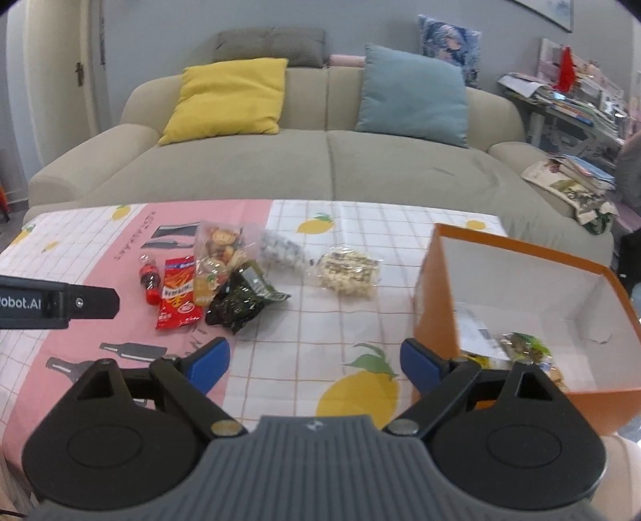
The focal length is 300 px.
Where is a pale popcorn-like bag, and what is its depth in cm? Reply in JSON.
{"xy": [349, 275], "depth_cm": 39.1}
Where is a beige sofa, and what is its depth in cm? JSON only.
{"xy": [321, 160], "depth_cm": 80.3}
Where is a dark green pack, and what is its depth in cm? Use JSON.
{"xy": [240, 303], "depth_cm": 34.1}
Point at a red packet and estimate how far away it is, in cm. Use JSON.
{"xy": [179, 297], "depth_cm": 36.1}
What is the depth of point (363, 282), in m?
0.382
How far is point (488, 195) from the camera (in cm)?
68.1
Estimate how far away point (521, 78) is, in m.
1.007
